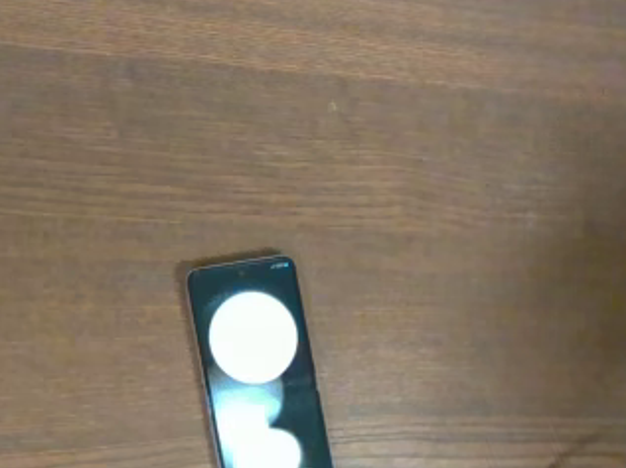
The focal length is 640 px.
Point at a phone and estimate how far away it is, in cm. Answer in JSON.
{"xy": [265, 417], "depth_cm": 39.6}
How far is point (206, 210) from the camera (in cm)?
40.5
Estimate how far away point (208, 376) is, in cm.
39.0
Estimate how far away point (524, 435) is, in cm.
44.8
